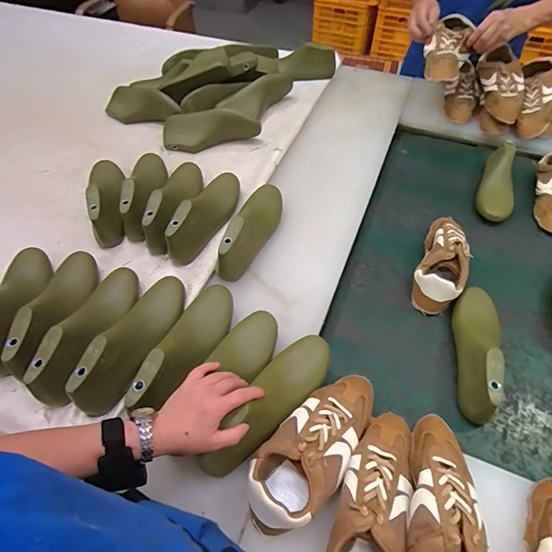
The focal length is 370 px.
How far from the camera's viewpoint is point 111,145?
105.0 centimetres

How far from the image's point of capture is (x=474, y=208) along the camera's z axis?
90.1 cm

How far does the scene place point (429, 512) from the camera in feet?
1.425

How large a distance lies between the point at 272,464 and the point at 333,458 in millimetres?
88

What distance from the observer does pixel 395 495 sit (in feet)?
1.522

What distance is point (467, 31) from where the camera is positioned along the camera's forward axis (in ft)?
2.938

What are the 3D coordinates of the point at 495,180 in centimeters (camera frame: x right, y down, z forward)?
(52.8, -23.0, 89.5)

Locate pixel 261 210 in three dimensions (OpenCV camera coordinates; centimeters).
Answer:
(-2.9, -13.4, 76.2)

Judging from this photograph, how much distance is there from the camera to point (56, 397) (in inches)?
22.00

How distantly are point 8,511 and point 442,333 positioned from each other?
68.7 centimetres

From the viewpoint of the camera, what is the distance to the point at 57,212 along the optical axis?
0.843m

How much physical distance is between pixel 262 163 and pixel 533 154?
27.94 inches

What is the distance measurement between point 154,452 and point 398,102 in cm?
110.8

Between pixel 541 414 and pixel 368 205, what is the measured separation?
529 mm

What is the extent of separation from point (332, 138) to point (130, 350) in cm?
75.8

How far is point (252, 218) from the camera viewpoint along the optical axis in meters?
0.734

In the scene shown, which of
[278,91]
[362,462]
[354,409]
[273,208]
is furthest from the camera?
[278,91]

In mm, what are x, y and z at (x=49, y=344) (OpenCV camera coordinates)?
(-333, 101, 548)

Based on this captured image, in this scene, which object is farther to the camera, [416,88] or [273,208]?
[416,88]

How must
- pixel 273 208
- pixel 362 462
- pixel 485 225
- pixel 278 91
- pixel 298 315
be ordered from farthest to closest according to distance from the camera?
pixel 278 91 → pixel 485 225 → pixel 273 208 → pixel 298 315 → pixel 362 462

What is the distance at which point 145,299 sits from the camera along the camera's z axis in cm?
65.3

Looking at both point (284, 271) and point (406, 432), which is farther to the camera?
point (284, 271)
